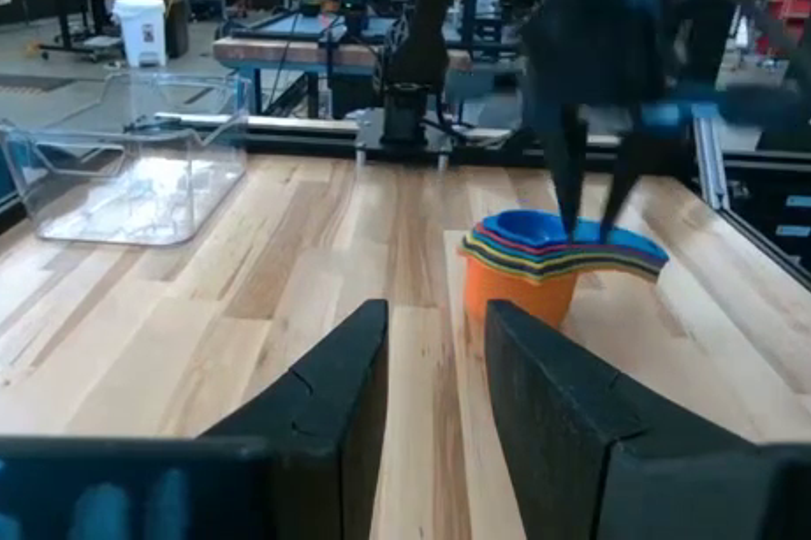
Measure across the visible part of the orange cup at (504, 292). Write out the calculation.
True size ≈ 7.2 cm
Edge pixels: (465, 287), (568, 302)
Apparent size = √((568 - 465)² + (302 - 287)²) = 104 px
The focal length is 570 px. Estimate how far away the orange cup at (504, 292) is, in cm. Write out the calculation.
Depth = focal length × true size / apparent size = 570 × 7.2 / 104 = 39.5 cm
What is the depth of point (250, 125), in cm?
79.8
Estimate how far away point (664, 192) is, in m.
0.700
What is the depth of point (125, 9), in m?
4.339
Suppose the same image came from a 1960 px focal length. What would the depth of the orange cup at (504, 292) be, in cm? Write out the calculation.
Depth = focal length × true size / apparent size = 1960 × 7.2 / 104 = 135.7 cm
